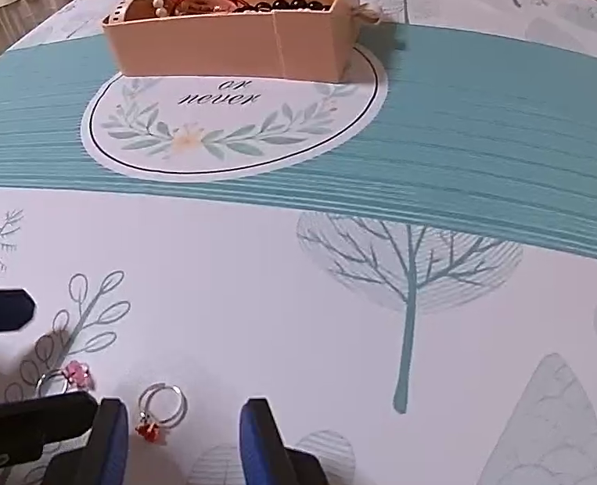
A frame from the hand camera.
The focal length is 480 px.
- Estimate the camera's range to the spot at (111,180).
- 24.8 cm
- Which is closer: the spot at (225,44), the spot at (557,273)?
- the spot at (557,273)
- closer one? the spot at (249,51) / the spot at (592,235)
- the spot at (592,235)
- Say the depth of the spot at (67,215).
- 23.1 cm
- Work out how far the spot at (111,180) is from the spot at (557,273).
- 22.9 cm
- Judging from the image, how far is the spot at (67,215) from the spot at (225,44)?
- 15.4 cm
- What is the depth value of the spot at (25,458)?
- 10.9 cm
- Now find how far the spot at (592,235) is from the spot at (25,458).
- 24.6 cm
